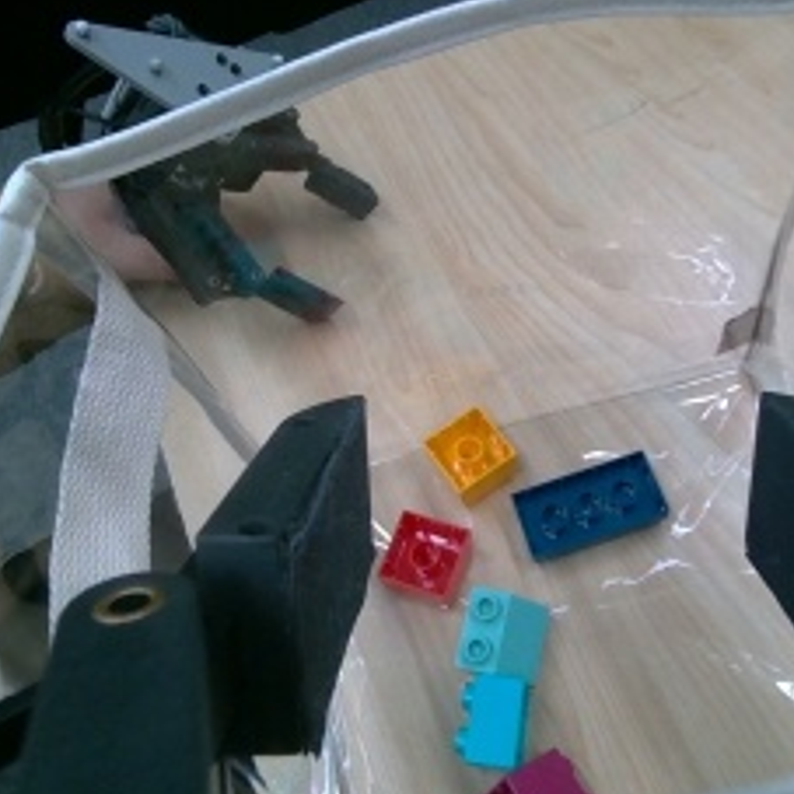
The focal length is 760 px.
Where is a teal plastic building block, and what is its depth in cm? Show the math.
Location: (508, 620)
Edge pixels: (466, 625), (544, 646)
Apparent size = √((544 - 466)² + (646 - 625)²) = 81 px
Physical size ≈ 3.3 cm
Distance from the camera = focal length · physical size / apparent size = 760 · 3.3 / 81 = 31.0 cm
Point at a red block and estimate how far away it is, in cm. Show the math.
Location: (424, 561)
Edge pixels: (390, 545), (463, 570)
Apparent size = √((463 - 390)² + (570 - 545)²) = 77 px
Physical size ≈ 3.4 cm
Distance from the camera = focal length · physical size / apparent size = 760 · 3.4 / 77 = 33.6 cm
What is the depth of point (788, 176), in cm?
43.5
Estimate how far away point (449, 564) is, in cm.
32.5
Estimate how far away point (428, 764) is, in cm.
30.1
